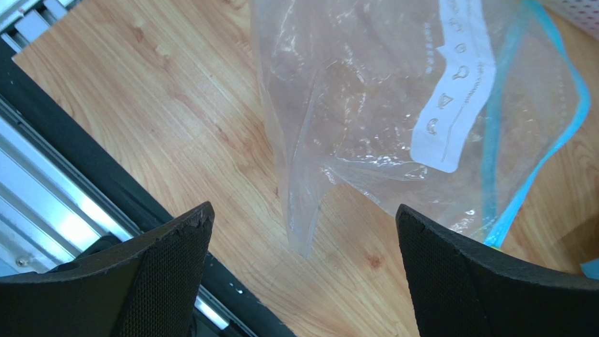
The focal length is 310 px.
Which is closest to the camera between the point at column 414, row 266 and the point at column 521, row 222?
The point at column 414, row 266.

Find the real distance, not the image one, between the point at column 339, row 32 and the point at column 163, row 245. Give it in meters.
0.25m.

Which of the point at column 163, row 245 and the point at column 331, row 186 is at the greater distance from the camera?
The point at column 331, row 186.

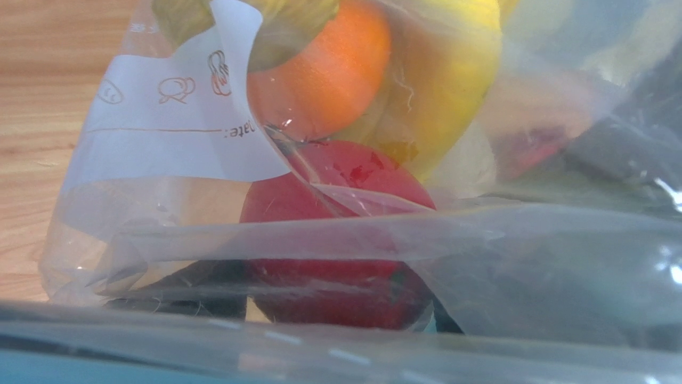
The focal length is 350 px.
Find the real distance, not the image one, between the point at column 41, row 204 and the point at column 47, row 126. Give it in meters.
0.06m.

